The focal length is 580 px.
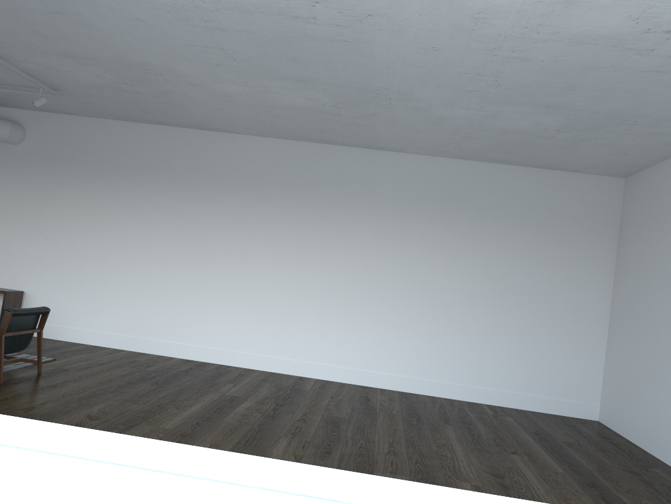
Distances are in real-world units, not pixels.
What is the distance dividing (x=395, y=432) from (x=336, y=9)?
3789 millimetres

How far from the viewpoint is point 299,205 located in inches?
318

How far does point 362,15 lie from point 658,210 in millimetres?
4519

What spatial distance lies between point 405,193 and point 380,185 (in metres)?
0.37

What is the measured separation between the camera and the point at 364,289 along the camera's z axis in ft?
26.1

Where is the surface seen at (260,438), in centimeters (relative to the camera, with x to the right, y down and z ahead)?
(-62, 153, 477)

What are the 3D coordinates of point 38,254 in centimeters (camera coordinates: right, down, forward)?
(-426, 4, 835)

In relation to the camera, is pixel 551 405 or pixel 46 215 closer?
pixel 551 405

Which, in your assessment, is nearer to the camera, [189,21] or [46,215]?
[189,21]

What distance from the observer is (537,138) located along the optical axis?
648cm

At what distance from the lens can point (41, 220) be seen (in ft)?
27.5

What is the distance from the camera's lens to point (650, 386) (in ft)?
20.7

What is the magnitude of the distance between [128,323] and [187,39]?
460cm

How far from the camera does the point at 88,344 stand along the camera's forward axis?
8.20 metres

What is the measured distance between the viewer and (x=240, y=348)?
316 inches

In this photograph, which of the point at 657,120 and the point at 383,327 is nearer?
the point at 657,120

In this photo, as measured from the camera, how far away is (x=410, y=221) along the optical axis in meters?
7.95

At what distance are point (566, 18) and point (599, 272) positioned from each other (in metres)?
4.81

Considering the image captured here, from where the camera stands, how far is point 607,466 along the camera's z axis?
17.6ft

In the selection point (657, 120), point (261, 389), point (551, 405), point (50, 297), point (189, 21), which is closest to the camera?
point (189, 21)

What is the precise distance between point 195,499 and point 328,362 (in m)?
5.50

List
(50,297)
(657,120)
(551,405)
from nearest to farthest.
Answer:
(657,120) → (551,405) → (50,297)

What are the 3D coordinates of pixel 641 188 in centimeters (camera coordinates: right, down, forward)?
(379, -78, 718)
